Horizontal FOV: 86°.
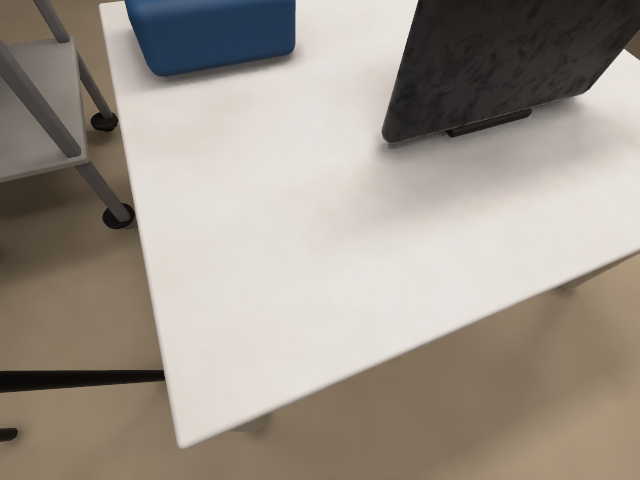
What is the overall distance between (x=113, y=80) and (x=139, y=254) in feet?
2.392

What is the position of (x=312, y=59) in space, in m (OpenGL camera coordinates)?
(-0.019, 0.468, -0.884)

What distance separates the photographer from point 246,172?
68.3cm

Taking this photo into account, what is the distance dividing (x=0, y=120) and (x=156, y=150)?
0.751 meters

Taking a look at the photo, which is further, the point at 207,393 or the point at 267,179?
the point at 267,179

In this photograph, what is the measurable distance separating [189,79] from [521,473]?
1468 millimetres

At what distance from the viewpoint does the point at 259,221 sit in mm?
627

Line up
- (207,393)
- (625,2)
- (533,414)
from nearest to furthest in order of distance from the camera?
(207,393), (625,2), (533,414)

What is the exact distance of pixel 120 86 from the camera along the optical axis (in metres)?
0.785

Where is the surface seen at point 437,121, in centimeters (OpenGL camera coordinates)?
(23.8, 24.0, -69.3)

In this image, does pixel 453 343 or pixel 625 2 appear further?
pixel 453 343

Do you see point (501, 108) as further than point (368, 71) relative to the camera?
No

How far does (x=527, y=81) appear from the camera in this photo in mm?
698

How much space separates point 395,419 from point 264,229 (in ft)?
2.786

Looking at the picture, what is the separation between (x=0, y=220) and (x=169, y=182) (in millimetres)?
1226

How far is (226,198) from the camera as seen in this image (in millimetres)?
648

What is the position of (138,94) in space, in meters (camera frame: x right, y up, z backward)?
(-0.412, 0.330, -0.775)

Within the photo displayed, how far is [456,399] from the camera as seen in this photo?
3.776 ft

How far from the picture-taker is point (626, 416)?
1160 mm

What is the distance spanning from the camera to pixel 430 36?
51.4 centimetres

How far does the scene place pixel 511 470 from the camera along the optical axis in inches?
41.70

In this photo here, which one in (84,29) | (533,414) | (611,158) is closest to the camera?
(611,158)

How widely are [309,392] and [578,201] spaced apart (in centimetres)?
65.8
